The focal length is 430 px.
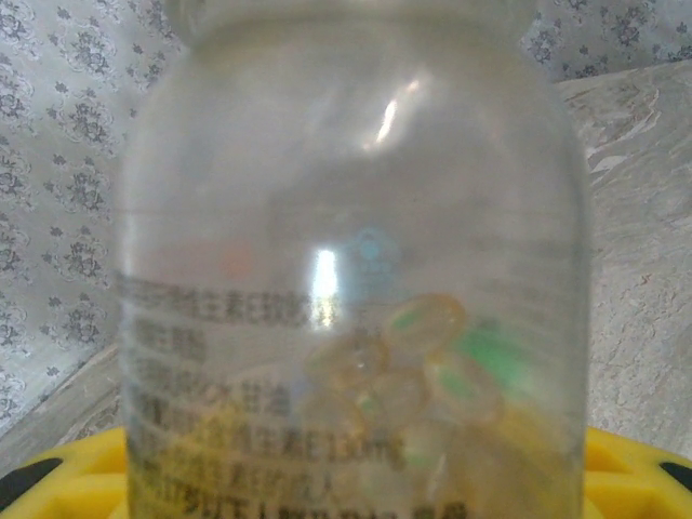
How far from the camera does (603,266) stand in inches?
12.73

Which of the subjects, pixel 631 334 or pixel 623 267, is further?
pixel 623 267

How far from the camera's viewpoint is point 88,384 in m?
0.496

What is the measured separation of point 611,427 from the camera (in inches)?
9.27

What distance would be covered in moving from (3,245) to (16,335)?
106 mm

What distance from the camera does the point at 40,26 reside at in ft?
1.610

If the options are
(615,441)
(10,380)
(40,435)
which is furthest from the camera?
(10,380)

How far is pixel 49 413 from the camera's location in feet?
1.579

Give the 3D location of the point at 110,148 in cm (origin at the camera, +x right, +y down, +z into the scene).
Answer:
(-31.8, -14.7, 55.6)

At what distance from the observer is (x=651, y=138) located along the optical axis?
1.379 feet

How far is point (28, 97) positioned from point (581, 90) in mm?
687

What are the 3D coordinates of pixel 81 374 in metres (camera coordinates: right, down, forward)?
(-0.332, 0.141, 0.518)

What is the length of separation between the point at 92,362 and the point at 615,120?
27.18 inches

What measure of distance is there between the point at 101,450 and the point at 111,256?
1.882 feet

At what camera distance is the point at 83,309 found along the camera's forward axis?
54.5 cm

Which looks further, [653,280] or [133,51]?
[133,51]

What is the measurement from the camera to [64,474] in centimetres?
6.0

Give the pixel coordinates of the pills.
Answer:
(454,385)
